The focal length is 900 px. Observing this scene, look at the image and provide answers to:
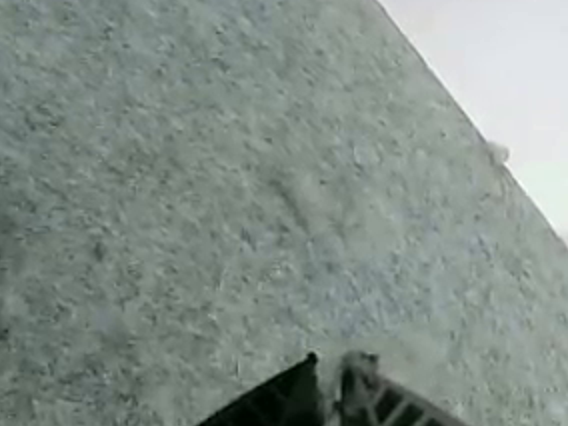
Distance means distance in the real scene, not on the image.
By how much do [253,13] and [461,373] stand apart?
17.9cm

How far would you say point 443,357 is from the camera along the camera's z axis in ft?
1.150

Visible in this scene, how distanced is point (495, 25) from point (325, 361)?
24.7 cm

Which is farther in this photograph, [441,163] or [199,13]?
[441,163]

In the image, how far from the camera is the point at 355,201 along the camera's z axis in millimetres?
371

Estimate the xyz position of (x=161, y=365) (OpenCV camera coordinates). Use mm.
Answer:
(-34, 42, 254)

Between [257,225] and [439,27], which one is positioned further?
[439,27]

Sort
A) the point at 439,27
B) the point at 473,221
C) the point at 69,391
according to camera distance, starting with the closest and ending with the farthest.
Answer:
the point at 69,391
the point at 473,221
the point at 439,27

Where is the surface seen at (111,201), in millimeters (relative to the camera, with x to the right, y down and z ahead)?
(-51, -3, 277)

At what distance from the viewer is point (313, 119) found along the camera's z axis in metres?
0.384

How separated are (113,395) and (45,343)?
0.072ft

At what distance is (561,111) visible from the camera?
47.1 centimetres

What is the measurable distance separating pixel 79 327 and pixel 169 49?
135mm

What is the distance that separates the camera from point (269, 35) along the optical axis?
399mm

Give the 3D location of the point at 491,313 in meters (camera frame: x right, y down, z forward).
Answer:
(0.093, 0.045, 0.396)

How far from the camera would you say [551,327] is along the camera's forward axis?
0.427 metres

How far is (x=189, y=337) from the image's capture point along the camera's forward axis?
0.267 metres

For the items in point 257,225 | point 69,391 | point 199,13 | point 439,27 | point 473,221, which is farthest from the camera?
point 439,27

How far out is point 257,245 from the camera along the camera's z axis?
1.024ft

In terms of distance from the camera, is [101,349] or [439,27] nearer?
[101,349]

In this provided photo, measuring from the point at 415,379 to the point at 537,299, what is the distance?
12.9 centimetres

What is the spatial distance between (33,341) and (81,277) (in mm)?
27

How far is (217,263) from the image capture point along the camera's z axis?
29.3 cm
